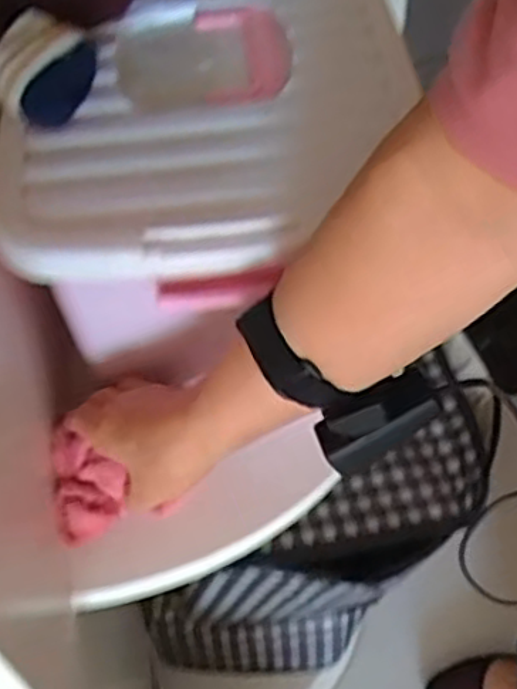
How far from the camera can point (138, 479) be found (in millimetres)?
487

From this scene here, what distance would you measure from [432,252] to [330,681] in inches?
34.48

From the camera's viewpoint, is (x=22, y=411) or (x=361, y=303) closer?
(x=361, y=303)

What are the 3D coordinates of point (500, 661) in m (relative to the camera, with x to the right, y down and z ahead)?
(0.314, 0.411, 1.065)

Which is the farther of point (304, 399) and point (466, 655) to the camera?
point (466, 655)

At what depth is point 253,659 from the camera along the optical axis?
0.98m

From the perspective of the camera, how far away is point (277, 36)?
1.885 feet

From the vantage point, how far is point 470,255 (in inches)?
13.84

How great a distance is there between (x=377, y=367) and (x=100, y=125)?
24.5 cm

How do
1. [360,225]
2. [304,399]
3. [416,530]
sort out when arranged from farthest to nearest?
[416,530]
[304,399]
[360,225]

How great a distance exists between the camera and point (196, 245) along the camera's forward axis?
0.45 metres

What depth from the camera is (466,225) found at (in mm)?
343

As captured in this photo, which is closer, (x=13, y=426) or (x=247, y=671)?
(x=13, y=426)

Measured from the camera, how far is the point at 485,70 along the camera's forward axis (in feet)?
0.98

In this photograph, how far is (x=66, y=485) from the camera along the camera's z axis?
55.5cm

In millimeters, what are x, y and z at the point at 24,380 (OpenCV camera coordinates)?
(-156, 24, 538)

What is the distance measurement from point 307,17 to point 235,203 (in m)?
0.20

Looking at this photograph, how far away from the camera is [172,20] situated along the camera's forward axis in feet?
1.98

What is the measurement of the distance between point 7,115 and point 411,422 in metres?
0.32

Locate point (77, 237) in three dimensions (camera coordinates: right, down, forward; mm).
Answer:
(-102, -60, 455)

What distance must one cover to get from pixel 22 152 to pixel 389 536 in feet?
1.45

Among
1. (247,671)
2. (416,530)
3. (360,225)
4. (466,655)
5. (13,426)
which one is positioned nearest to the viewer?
(360,225)

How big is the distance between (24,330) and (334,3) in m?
0.32
